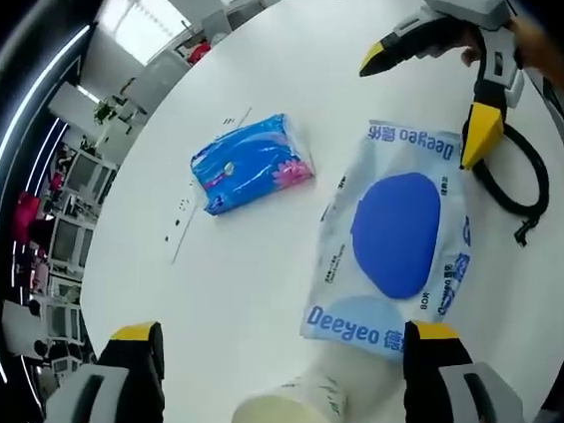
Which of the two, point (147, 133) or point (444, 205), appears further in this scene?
point (147, 133)

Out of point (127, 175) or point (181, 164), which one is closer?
point (181, 164)

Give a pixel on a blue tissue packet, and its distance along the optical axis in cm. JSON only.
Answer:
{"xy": [253, 162], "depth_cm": 21.9}

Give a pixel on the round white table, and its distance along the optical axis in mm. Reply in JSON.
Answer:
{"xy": [273, 273], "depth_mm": 202}

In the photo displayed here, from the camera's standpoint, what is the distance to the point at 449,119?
0.18 meters

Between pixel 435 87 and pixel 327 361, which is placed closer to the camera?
pixel 327 361

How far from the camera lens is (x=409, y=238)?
0.15 metres

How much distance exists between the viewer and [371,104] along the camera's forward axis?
0.23m

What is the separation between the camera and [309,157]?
0.23m

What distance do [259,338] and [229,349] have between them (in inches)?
1.69

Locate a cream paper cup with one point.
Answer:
[292,412]

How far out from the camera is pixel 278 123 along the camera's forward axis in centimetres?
20.5

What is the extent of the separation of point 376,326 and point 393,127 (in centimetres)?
18.1

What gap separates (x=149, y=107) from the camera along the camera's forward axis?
1.19 m

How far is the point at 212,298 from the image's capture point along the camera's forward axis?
222 millimetres

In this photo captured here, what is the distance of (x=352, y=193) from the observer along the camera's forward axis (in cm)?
17.8

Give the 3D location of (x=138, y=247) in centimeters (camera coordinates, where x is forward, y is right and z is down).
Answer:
(34.2, -28.4, 6.6)

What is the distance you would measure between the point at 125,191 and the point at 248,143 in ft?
1.66

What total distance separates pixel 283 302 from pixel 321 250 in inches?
2.51

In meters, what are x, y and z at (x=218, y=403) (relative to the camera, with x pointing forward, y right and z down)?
(0.164, -0.080, 0.225)

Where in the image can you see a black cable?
(527, 189)
